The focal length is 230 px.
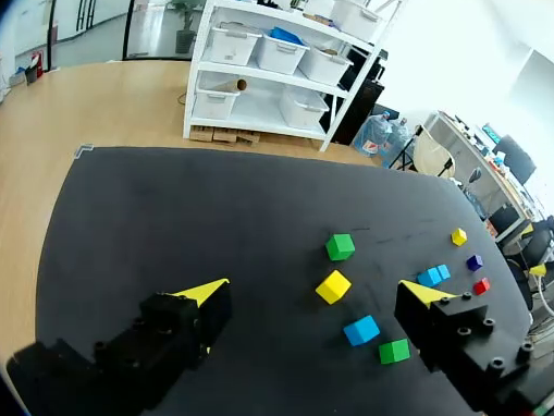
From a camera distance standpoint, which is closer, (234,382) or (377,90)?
(234,382)

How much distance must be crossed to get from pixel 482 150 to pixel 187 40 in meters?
3.866

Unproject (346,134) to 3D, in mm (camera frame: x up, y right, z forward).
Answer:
(675, 625, 1951)

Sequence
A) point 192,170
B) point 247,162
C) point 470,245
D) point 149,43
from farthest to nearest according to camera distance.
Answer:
point 149,43 > point 470,245 > point 247,162 > point 192,170

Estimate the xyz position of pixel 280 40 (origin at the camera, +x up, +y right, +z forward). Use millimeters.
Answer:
(957, -20, 1068)

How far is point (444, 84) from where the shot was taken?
1972 mm

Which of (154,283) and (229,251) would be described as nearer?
(154,283)

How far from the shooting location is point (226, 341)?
224 mm

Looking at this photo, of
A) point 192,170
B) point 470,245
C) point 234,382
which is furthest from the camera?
point 470,245

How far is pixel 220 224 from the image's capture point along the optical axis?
32.0 centimetres

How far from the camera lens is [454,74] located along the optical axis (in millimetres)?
1845

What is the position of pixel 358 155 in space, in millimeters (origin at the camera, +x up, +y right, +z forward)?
(507, 773, 2053)

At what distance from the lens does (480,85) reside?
1.863 meters

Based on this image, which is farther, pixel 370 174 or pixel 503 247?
pixel 503 247

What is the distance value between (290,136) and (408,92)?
1611mm

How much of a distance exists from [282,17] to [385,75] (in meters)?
1.554

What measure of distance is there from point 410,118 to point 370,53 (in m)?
1.596

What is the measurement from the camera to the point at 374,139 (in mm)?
1932

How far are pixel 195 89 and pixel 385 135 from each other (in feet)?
5.412

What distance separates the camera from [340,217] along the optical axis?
0.401m

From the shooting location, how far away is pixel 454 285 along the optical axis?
1.203ft

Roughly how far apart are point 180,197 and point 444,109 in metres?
3.290

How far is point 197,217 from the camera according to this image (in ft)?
1.037
